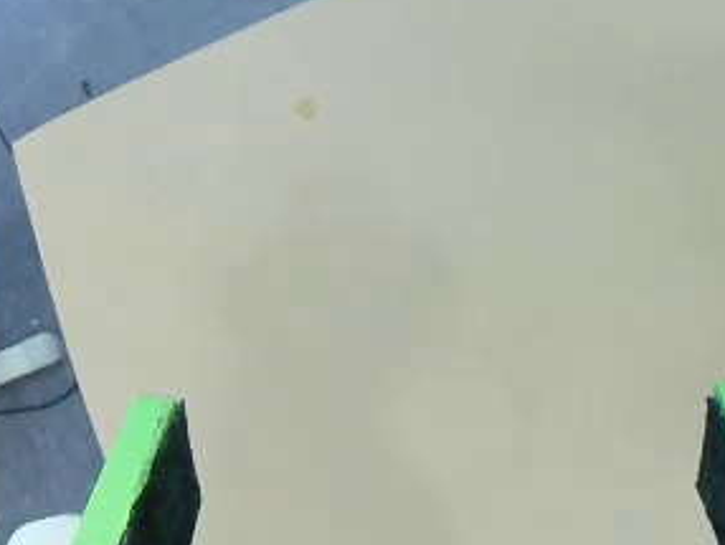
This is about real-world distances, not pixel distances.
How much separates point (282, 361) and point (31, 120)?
1.390 meters

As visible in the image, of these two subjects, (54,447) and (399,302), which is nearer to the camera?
(399,302)

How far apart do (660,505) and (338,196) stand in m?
0.344

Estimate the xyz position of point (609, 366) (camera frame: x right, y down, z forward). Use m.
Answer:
(0.181, 0.072, 0.662)

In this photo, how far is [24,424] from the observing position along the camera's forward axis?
1.652m

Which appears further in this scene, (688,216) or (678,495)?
(688,216)

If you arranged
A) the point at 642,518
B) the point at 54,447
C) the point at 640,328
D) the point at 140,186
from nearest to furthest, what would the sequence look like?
the point at 642,518 → the point at 640,328 → the point at 140,186 → the point at 54,447

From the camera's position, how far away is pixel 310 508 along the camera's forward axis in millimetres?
663

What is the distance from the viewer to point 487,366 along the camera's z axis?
26.60 inches

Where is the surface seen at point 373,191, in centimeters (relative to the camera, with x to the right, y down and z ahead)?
(0.9, -6.4, 73.2)

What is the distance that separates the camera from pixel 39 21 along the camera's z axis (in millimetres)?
1950

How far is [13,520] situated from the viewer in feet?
5.245

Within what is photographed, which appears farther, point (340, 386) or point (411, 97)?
point (411, 97)

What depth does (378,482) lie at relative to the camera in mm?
662

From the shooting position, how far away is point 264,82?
2.551 feet

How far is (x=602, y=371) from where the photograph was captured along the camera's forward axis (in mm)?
661

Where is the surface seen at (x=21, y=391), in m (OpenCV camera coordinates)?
(-0.650, 0.237, 1.674)

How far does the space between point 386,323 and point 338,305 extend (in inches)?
1.57

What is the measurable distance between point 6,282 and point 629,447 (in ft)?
4.724

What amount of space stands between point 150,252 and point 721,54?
1.661ft

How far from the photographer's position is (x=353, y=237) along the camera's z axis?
28.44 inches

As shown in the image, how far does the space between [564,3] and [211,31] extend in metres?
1.243

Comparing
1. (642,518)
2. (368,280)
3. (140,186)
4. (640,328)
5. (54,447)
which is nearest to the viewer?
(642,518)
